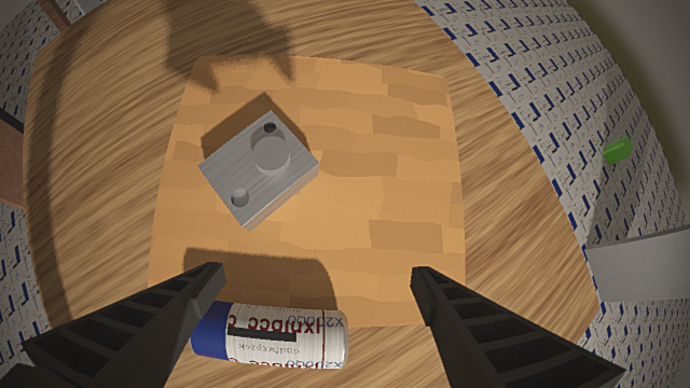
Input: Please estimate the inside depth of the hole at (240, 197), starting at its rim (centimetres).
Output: 0.9 cm.
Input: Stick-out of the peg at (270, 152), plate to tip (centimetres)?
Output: 1.4 cm.
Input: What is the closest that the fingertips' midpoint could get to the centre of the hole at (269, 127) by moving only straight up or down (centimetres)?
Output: 13.7 cm.
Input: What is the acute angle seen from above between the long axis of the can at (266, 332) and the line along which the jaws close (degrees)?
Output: 2 deg.
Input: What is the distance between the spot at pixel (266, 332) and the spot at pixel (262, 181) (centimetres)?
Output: 12.7 cm.
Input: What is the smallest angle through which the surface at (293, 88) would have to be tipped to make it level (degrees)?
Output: 0 deg.
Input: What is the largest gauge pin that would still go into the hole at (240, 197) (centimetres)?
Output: 1.7 cm.
